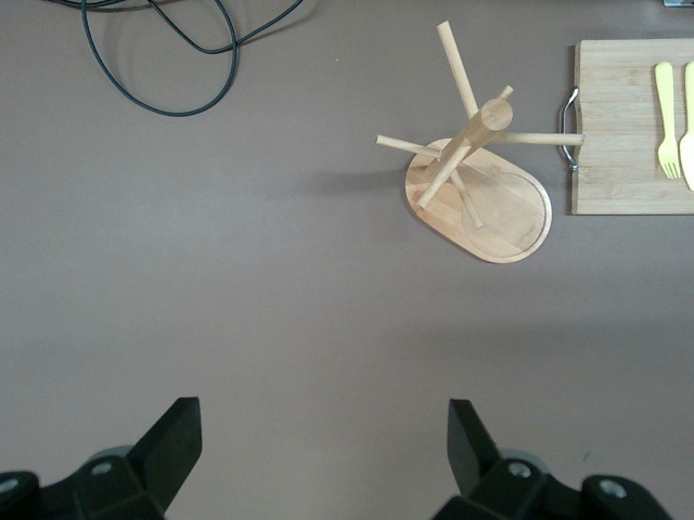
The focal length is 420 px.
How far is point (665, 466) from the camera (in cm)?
61.6
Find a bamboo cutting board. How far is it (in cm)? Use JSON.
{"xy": [620, 179], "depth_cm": 58.1}
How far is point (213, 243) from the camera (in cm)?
61.6
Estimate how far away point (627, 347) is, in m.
0.609
